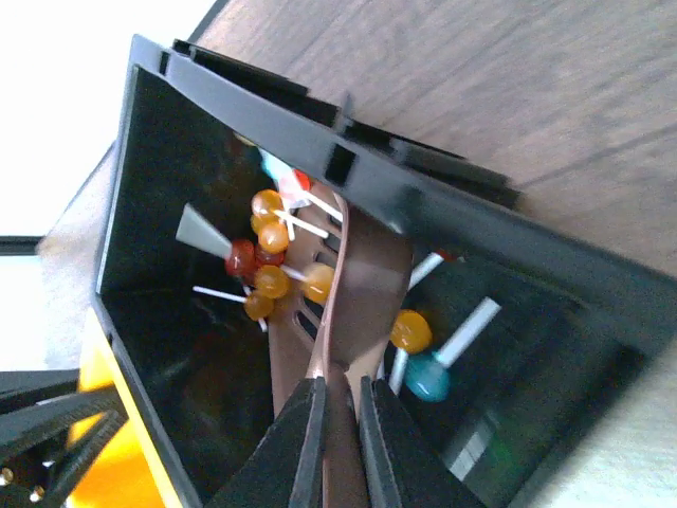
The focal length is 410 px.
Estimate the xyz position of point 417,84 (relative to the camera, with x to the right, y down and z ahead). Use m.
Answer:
(0.031, -0.064, 0.156)

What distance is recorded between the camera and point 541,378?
12.6 cm

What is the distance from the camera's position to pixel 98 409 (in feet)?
0.67

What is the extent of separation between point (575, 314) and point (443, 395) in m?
0.05

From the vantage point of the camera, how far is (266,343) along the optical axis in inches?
7.65

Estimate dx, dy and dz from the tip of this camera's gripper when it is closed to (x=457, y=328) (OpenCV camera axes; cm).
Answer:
(4.1, -0.8, 4.9)

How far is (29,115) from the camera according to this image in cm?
38.2

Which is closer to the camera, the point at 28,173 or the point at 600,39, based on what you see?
the point at 600,39

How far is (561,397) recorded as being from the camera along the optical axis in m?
0.12

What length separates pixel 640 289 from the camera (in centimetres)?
5.6

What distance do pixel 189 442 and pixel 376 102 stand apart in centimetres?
14.5

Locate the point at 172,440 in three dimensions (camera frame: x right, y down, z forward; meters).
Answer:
(-0.053, 0.061, 0.133)

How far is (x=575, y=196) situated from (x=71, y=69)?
0.38 meters

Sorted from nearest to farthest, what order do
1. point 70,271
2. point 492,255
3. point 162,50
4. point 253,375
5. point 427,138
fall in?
1. point 492,255
2. point 162,50
3. point 427,138
4. point 253,375
5. point 70,271

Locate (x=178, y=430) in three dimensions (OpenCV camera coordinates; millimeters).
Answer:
(-53, 59, 138)

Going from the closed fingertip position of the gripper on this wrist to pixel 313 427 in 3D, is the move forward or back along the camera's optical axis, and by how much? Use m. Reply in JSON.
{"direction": "back", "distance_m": 0.025}

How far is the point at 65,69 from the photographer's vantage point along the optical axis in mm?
331

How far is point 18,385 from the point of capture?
20.4 cm

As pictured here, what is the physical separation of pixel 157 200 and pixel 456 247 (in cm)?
14.5

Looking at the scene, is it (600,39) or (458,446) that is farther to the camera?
(458,446)

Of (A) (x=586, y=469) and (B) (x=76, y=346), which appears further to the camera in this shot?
(B) (x=76, y=346)

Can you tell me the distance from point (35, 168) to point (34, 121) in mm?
112

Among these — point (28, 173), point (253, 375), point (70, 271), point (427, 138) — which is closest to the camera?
point (427, 138)

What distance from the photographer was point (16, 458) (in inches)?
7.68

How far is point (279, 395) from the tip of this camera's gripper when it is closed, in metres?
0.08

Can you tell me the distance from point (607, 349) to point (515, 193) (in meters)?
0.05

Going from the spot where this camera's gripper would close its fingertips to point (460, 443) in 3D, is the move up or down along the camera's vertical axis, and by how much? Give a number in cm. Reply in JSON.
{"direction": "down", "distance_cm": 3.2}
